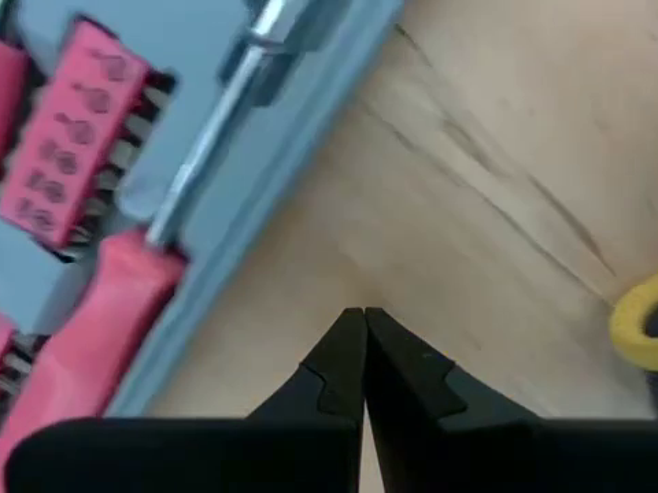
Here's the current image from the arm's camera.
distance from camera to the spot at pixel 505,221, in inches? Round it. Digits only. 4
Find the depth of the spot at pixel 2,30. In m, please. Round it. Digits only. 0.09
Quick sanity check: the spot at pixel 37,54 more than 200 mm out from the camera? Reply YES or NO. NO.
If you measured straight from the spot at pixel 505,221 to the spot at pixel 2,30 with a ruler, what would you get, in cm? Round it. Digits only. 12
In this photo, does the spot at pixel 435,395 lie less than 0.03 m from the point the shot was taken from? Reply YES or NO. NO.
